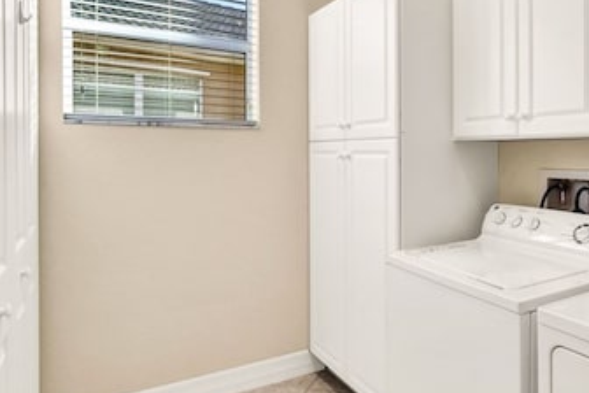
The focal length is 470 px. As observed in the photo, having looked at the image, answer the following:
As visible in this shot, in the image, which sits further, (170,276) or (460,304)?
(170,276)

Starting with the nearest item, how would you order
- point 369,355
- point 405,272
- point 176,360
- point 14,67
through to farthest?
point 14,67
point 405,272
point 369,355
point 176,360

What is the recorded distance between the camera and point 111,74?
2.44 meters

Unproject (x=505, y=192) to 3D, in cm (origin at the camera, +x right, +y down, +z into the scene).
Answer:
(103, -2, 211)

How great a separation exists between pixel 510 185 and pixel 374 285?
81 centimetres

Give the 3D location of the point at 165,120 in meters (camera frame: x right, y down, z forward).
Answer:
(-0.61, -0.39, 2.50)

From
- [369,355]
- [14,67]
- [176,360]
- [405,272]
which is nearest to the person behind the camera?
[14,67]

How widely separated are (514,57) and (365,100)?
72 centimetres

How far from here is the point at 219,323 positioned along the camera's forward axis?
2.69m

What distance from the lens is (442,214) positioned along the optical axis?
2032 millimetres

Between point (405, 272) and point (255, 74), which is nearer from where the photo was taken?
point (405, 272)

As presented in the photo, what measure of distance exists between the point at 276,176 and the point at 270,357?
3.36ft

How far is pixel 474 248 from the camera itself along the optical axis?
1896 mm

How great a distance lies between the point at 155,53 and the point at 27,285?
126cm

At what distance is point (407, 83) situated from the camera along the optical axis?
1.92m

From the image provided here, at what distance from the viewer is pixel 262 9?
2.64 metres

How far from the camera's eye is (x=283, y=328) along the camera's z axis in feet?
9.24

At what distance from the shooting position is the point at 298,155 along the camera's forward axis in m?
2.78

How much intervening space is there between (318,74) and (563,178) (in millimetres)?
1431

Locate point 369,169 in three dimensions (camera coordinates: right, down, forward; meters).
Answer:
(0.36, -0.13, 2.16)

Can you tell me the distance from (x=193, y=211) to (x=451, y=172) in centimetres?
135

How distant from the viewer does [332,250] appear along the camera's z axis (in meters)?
2.53

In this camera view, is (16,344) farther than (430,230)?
No
